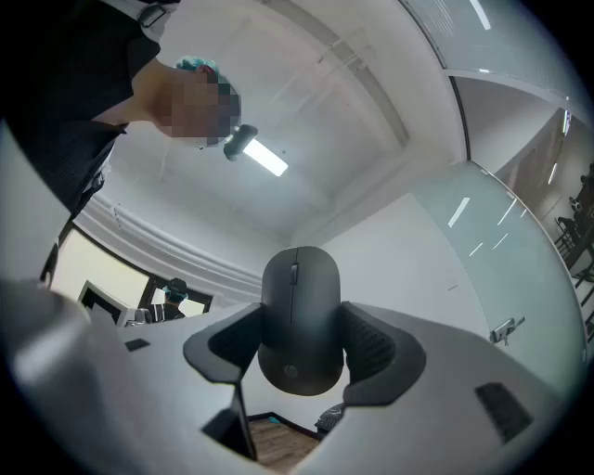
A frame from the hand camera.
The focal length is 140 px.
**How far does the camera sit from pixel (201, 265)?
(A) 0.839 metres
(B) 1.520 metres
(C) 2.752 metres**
B

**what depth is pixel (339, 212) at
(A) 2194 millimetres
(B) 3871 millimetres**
A

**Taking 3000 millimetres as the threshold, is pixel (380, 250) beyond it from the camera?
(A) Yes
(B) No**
B

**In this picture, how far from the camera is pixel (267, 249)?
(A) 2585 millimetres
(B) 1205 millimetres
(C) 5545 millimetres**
A

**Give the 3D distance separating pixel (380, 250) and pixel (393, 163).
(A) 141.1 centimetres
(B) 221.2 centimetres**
A

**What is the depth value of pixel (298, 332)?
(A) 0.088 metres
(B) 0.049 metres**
A

